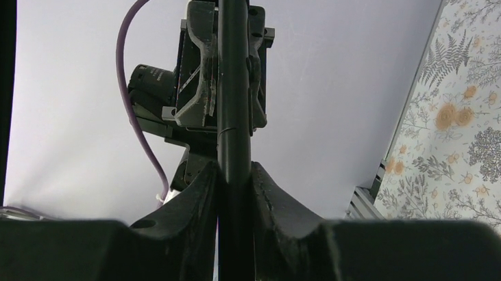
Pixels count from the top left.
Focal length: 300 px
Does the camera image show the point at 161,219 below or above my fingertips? The point at 161,219 appears below the fingertips in the camera image.
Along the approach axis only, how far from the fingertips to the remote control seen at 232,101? For the fingertips to be even with the remote control seen at 232,101, the arm must advance 0.2 inches.
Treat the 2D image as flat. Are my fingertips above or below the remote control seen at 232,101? The fingertips appear below the remote control seen at 232,101 in the 2D image.
